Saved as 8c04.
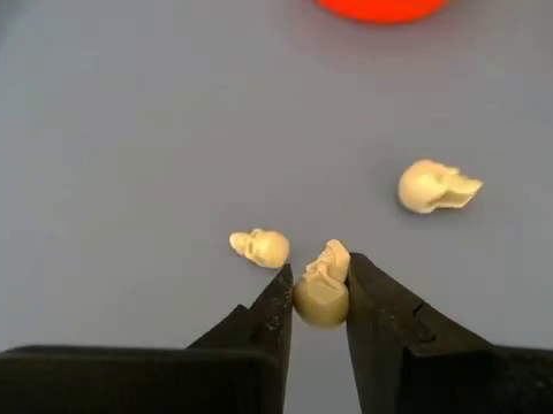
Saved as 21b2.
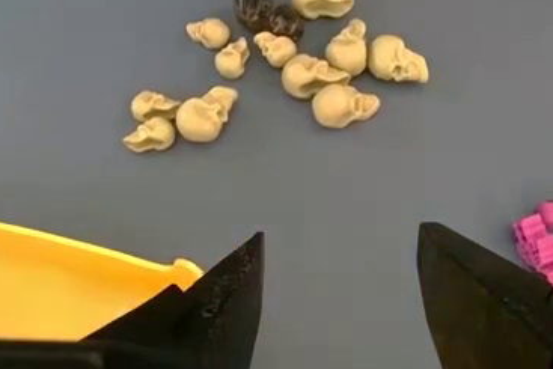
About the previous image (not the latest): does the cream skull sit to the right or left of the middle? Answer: right
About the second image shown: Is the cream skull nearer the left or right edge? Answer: right
